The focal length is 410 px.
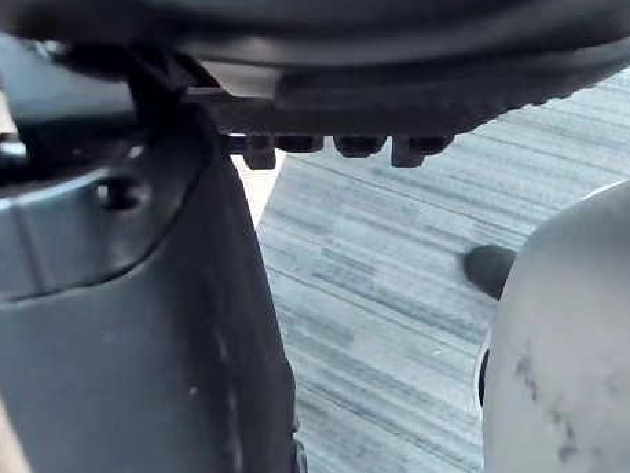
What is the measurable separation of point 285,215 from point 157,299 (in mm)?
626

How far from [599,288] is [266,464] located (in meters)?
0.106

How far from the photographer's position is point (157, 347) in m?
0.048

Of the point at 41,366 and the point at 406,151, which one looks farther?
the point at 406,151

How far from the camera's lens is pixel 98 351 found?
0.047 m

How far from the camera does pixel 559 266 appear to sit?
140mm

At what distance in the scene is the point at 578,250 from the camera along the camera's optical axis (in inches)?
5.33

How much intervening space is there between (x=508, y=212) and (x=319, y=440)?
1.364 ft

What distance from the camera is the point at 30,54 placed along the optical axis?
45 mm

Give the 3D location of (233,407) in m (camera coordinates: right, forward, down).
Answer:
(-0.012, 0.059, 0.025)

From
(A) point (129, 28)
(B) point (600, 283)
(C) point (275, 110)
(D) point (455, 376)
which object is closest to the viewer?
(A) point (129, 28)

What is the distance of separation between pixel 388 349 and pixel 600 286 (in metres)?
0.494

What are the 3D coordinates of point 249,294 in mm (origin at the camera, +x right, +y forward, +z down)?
(-11, 68, 10)

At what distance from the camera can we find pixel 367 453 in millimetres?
574

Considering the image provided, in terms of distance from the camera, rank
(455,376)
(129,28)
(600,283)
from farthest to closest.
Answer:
(455,376) > (600,283) > (129,28)

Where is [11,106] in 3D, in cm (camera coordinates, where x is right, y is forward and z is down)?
(-3.4, 4.6, -1.5)

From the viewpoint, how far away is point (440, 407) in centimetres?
56.2

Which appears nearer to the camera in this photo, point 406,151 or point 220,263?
point 220,263

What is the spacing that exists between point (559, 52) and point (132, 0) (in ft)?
0.156

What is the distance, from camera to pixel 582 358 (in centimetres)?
11.9

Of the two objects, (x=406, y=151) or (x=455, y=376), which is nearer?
(x=406, y=151)

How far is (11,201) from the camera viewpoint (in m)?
0.041
